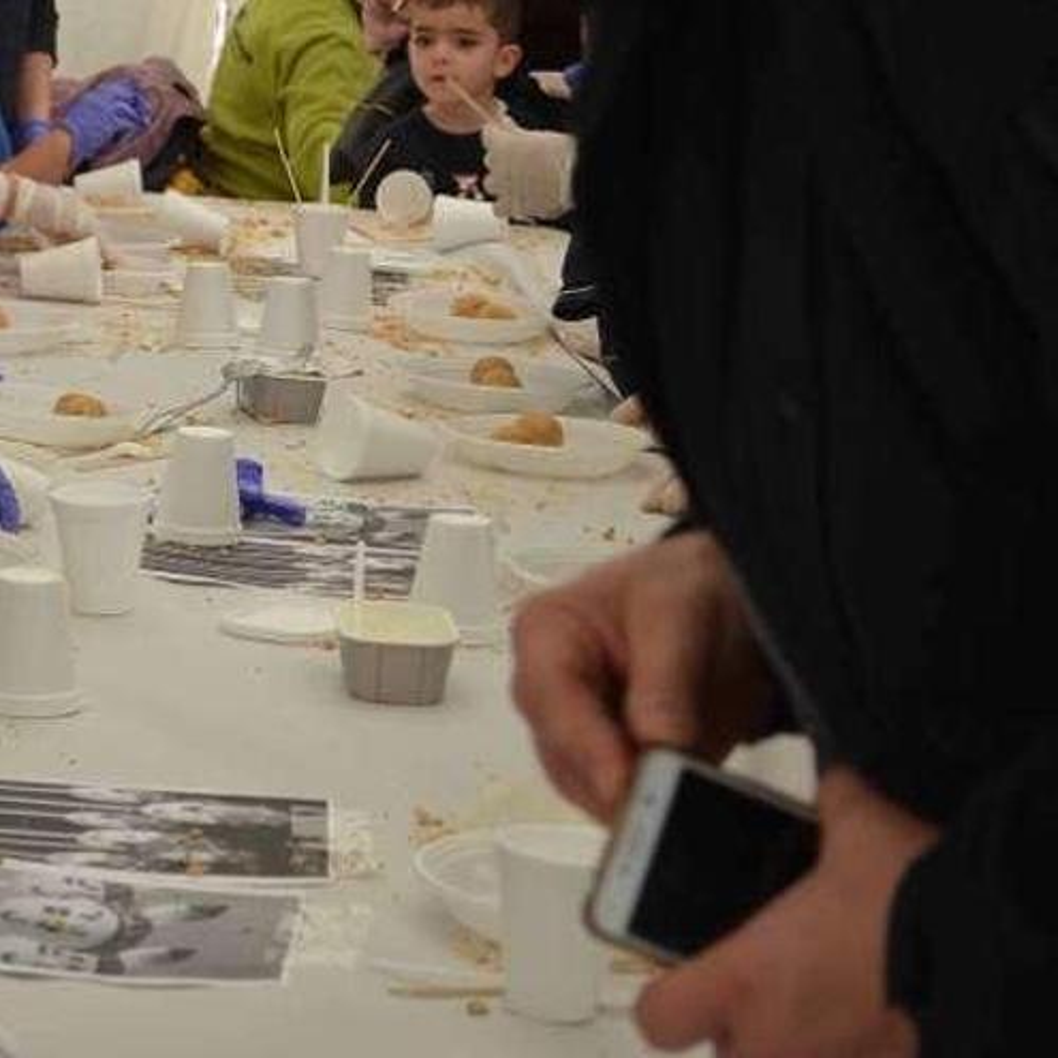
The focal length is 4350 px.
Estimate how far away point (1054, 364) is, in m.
1.788
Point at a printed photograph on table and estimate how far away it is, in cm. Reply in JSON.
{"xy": [127, 830], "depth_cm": 268.0}
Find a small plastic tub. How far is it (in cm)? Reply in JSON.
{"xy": [396, 652], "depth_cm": 299.8}
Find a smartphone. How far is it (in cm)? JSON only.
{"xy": [695, 858], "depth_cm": 192.6}
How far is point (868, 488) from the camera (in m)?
1.847
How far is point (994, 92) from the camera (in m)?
1.810
